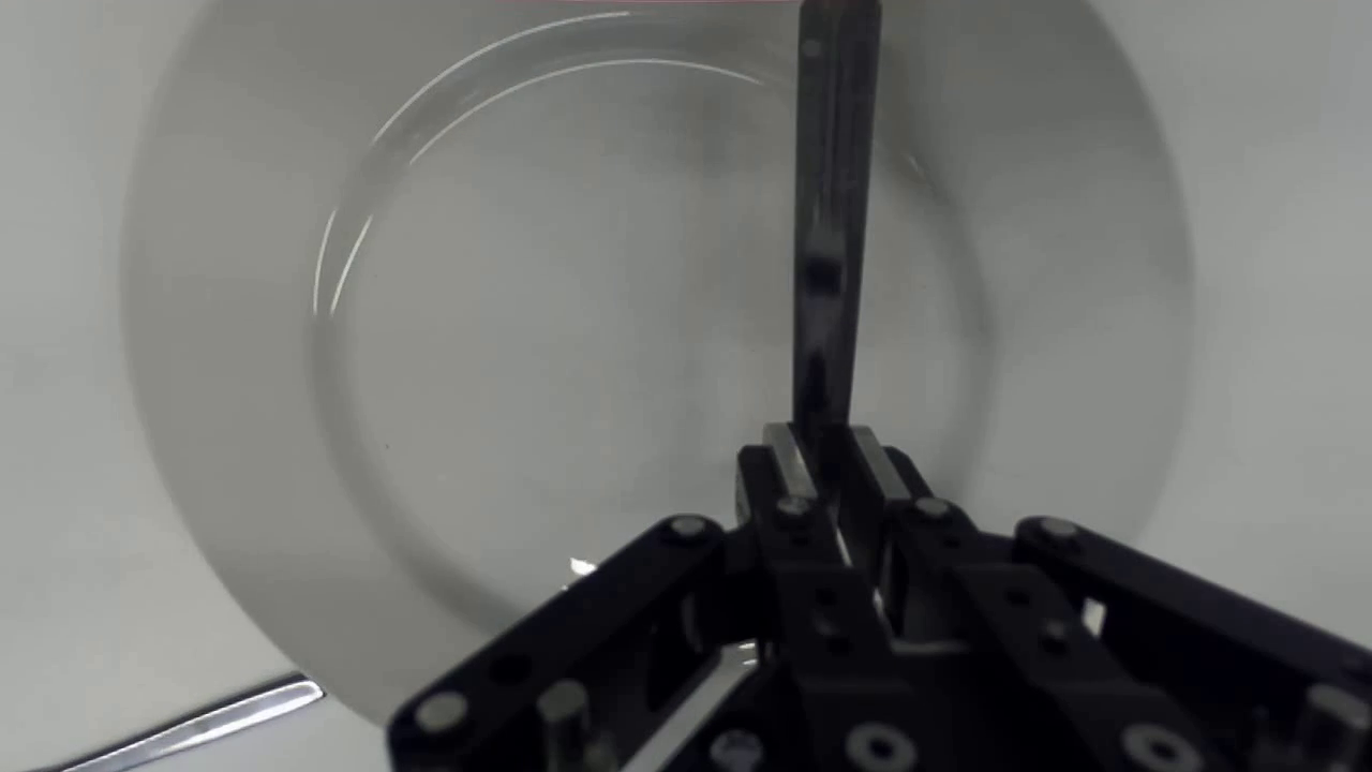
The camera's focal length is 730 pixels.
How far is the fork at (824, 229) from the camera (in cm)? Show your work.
Real span ≈ 1.4 cm
Opposite edges: (794, 228), (865, 231)
Apparent span = sqrt((865 - 794)^2 + (231 - 228)^2) = 71 px
Depth = focal length * real span / apparent span = 730 * 1.4 / 71 = 14.4 cm
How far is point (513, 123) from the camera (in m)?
0.178
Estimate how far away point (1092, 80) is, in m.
0.158
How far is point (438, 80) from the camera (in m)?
0.173
